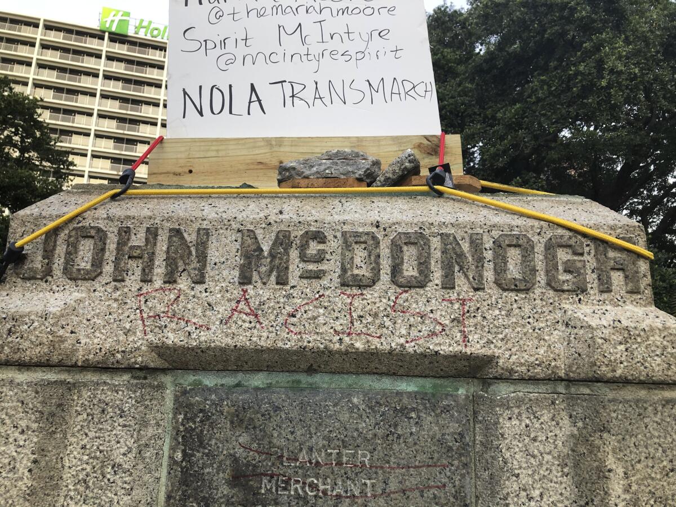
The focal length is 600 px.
Comparing the gray rock seen at (332, 167) with the wooden plank seen at (278, 151) by longest dimension, the larger is the wooden plank.
The straight-line distance between the wooden plank seen at (278, 151) and the gray rock seen at (332, 167) is 14.7 cm.
The range from the camera to the yellow rope seen at (361, 191) is 114.0 cm.
Comparing the gray rock seen at (332, 167) and the carved inscription john mcdonogh seen at (350, 259), the more distant object is the gray rock.
